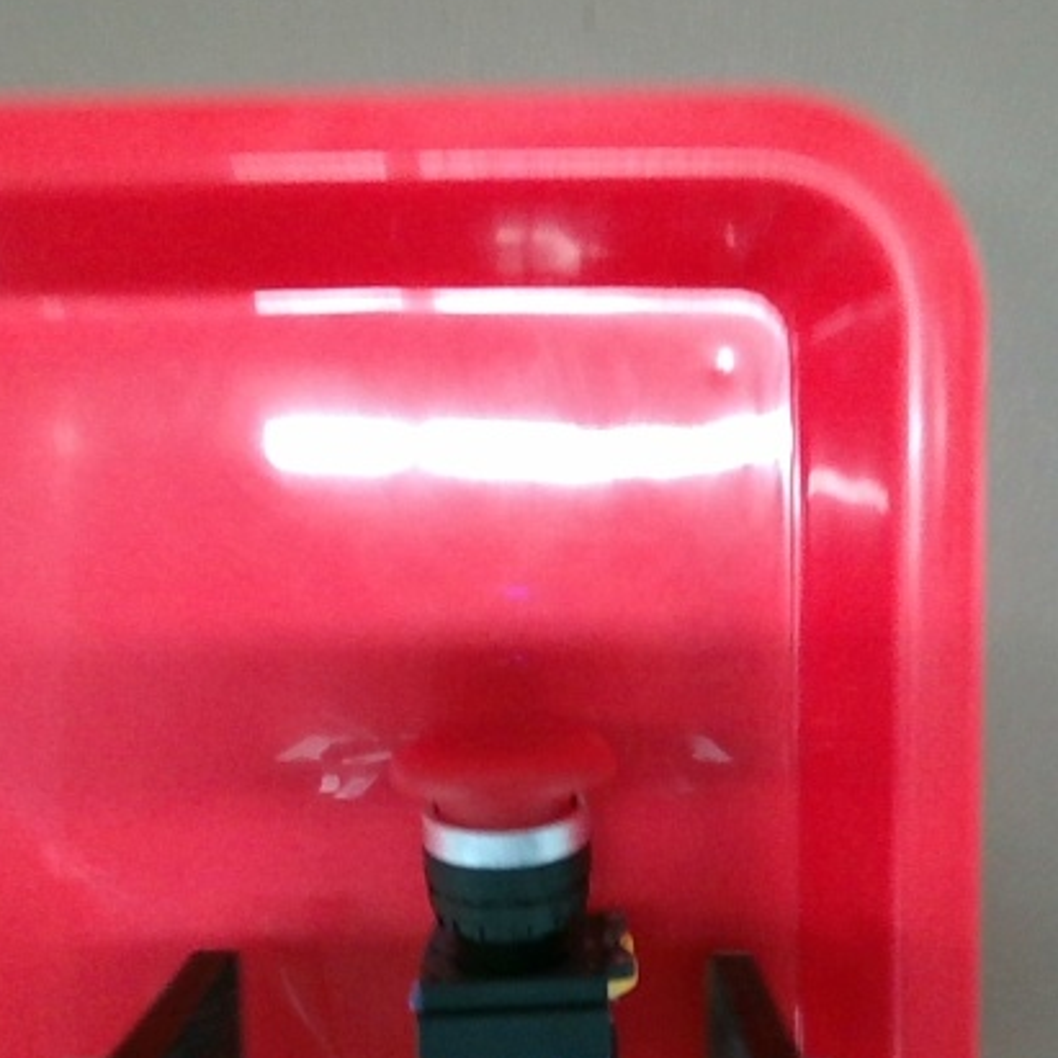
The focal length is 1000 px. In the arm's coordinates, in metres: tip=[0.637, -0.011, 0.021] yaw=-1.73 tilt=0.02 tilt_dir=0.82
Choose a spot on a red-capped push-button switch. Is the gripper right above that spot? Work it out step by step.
Red-capped push-button switch: at (508, 873)
Going straight down, the gripper lands at: (473, 990)
Gap right in the image: about 0.006 m
Gap up in the image: about 0.020 m
Image right, in the arm's axes = (cos(yaw), sin(yaw)) = (cos(-1.73), sin(-1.73)) = (-0.159, -0.987)
Image up, in the arm's axes = (-sin(yaw), cos(yaw)) = (0.987, -0.159)
Move = gap right * image right + gap up * image up = 0.006 * (-0.159, -0.987) + 0.020 * (0.987, -0.159) = (0.019, -0.009) m
Goal = tip + move = (0.637, -0.011) + (0.019, -0.009) = (0.656, -0.020) m
Distance to move = sqrt(0.019^2 + (-0.009)^2) = 0.021 m
Lined up (within 0.02 m)? 0.021 >= 0.02, so no
